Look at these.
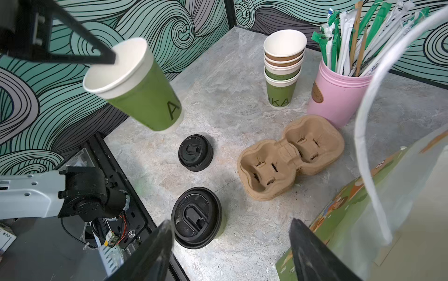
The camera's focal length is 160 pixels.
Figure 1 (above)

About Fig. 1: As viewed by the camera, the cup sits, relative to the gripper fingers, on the left.
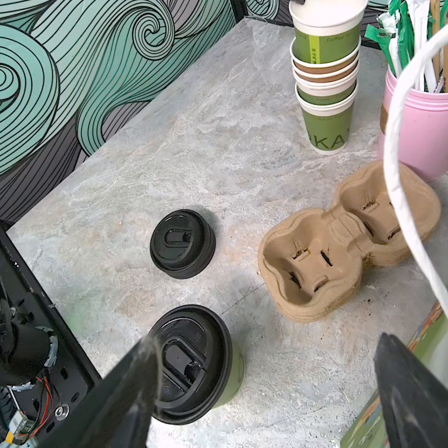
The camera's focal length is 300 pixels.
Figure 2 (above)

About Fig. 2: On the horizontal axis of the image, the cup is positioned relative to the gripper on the right.
